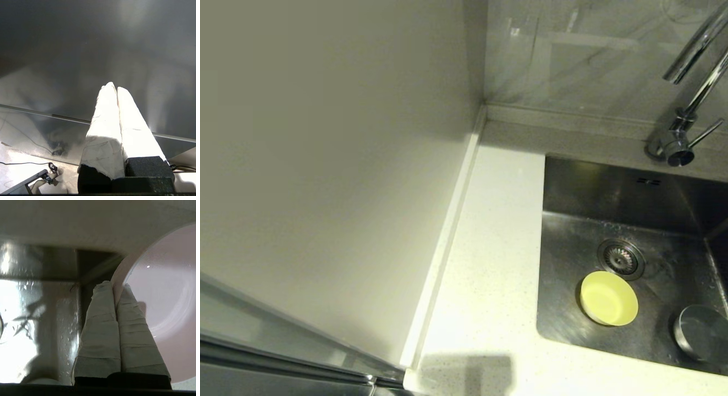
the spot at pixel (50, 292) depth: 43cm
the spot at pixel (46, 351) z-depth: 42cm
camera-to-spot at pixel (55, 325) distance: 43cm
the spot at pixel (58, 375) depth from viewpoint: 43cm
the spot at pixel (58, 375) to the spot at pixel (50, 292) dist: 20cm
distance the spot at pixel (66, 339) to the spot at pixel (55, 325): 5cm
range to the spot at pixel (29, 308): 41cm
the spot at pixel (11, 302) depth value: 40cm
